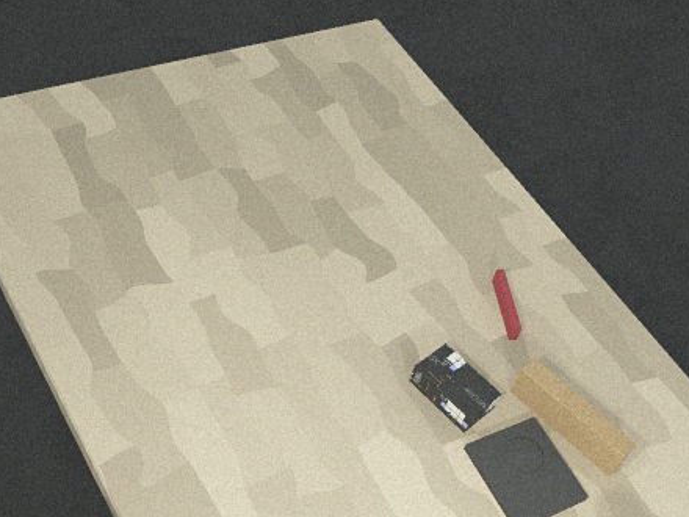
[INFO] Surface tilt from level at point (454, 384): 0 deg
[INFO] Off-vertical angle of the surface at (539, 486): 90 deg
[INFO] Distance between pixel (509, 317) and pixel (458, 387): 0.126 meters
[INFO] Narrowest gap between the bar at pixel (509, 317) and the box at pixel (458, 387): 0.081 meters
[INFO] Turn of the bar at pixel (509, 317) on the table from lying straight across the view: 82 deg
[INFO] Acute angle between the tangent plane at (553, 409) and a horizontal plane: 89 deg
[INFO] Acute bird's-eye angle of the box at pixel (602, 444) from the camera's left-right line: 45 deg
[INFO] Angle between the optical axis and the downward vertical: 42 deg
